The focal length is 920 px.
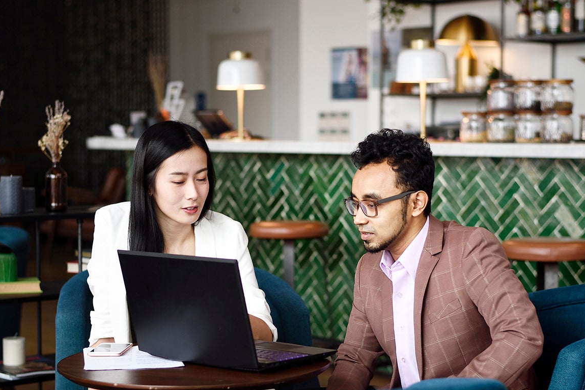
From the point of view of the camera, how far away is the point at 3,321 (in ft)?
12.9

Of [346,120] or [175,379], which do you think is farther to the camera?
[346,120]

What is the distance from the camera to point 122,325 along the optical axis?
243 cm

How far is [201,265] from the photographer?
1832mm

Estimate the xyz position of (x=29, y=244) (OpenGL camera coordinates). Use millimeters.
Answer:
(-1149, -215, -4041)

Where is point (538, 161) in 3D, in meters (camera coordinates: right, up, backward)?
(1.16, 0.16, -4.32)

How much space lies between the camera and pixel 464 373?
6.56 feet

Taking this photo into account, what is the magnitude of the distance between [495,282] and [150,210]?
3.15ft

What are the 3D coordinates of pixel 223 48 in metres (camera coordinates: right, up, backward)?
(-0.88, 1.89, -11.93)

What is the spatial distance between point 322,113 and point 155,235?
254 inches

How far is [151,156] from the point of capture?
8.04 feet

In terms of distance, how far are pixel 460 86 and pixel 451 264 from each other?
5.31m

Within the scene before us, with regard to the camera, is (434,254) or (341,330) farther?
(341,330)

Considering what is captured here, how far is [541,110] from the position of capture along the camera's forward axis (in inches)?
183

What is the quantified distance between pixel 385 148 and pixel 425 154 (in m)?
0.10

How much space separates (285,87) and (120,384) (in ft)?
31.0

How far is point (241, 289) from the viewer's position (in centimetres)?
179

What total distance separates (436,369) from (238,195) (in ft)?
12.3

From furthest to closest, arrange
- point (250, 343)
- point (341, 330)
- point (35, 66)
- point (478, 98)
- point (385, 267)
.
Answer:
1. point (35, 66)
2. point (478, 98)
3. point (341, 330)
4. point (385, 267)
5. point (250, 343)

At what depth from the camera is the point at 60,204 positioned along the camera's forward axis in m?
3.58

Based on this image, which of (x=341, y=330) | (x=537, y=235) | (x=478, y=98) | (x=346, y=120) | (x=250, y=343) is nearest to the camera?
(x=250, y=343)

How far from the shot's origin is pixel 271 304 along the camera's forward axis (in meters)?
2.75
